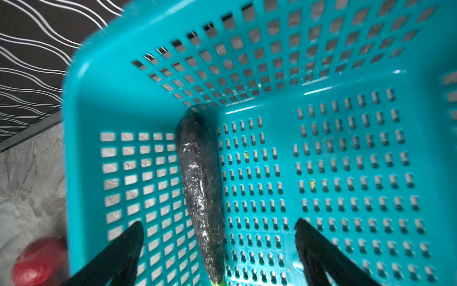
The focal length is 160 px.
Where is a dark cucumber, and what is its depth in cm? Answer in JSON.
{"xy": [194, 138], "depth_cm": 14.1}
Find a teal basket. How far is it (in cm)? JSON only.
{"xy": [321, 85], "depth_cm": 13.5}
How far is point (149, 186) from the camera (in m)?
0.136
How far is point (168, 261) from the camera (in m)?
0.143
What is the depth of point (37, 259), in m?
0.247
